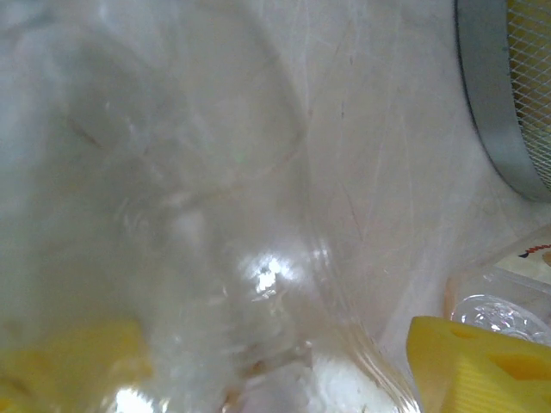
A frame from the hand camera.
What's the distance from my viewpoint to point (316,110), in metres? The depth is 0.102 m.
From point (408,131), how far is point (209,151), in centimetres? About 7.5 cm, straight-line.
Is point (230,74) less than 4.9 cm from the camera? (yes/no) No
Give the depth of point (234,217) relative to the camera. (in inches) Point (234,217) sits about 3.8 in away.
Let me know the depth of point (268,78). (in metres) 0.093 m.
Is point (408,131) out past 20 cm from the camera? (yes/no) No
